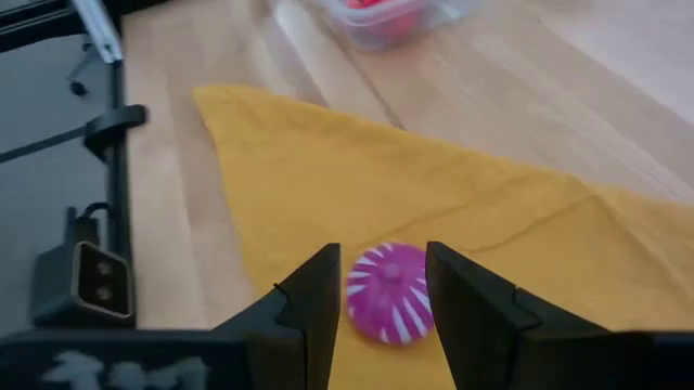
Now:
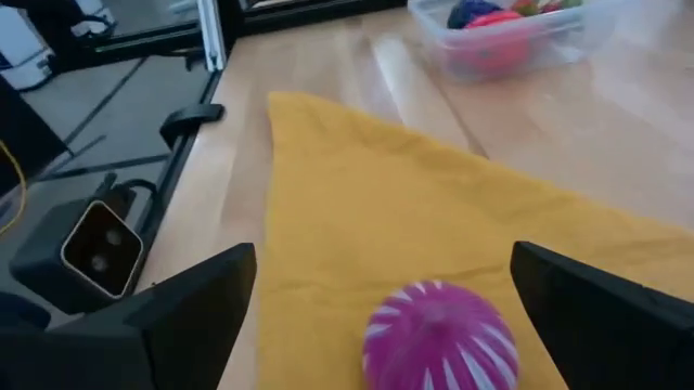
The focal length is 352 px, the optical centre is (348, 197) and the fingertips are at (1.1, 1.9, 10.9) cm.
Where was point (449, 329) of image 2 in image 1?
[403, 278]
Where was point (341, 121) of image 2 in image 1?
[270, 109]
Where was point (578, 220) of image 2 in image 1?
[473, 170]
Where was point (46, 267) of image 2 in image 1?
[65, 311]
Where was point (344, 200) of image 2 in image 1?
[295, 186]
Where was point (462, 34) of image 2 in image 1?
[363, 11]
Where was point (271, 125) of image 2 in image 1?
[204, 122]
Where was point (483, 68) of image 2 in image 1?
[384, 37]
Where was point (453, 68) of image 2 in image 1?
[360, 40]
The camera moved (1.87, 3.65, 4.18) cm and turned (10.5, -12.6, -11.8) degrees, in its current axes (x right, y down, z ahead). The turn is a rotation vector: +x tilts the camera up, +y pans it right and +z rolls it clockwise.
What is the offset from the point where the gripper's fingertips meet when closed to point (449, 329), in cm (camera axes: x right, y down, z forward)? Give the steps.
Same point in image 1: (403, 278)
Lens distortion: small
Corrected for the turn = (403, 278) rotated by (-10.5, 12.6, 11.8) degrees = (465, 376)
Disparity in y = 376 - 329 = 47 px
Pixels from centre = 376 - 197 = 179 px
Depth = (focal length * move down - pixels from centre * move ahead) / disparity = (352 * 3.65 - 179 * 4.18) / 47 = (1284.8 - 748.22) / 47 = 536.58 / 47 = 11.4 cm
Right of the camera = (x - centre x) * depth / focal length = (449 - 348) * 11.4 / 352 = 3.3 cm
Down from the camera = (y - centre y) * depth / focal length = (329 - 197) * 11.4 / 352 = 4.3 cm
From the fingertips = (right, down, depth) - fingertips = (3.3, 4.3, 11.4) - (1.1, 1.9, 10.9) = (2.2, 2.4, 0.5) cm
If I closed now, would that point be between the fingertips? no
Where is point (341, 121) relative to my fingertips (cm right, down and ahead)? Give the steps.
Same point in image 1: (270, 109)
Lens distortion: small
Corrected for the turn = (270, 109) rotated by (-10.5, 12.6, 11.8) degrees = (362, 171)
Disparity in y = 171 - 121 = 50 px
Pixels from centre = 171 - 197 = -26 px
Depth = (focal length * move down - pixels from centre * move ahead) / disparity = (352 * 3.65 - (-26) * 4.18) / 50 = (1284.8 - (-108.68)) / 50 = 1393.48 / 50 = 27.9 cm
Right of the camera = (x - centre x) * depth / focal length = (341 - 348) * 27.9 / 352 = -0.6 cm
Down from the camera = (y - centre y) * depth / focal length = (121 - 197) * 27.9 / 352 = -6.0 cm
From the fingertips = (right, down, depth) - fingertips = (-0.6, -6.0, 27.9) - (1.1, 1.9, 10.9) = (-1.7, -7.9, 17.0) cm
If I closed now, would that point be between the fingertips? no
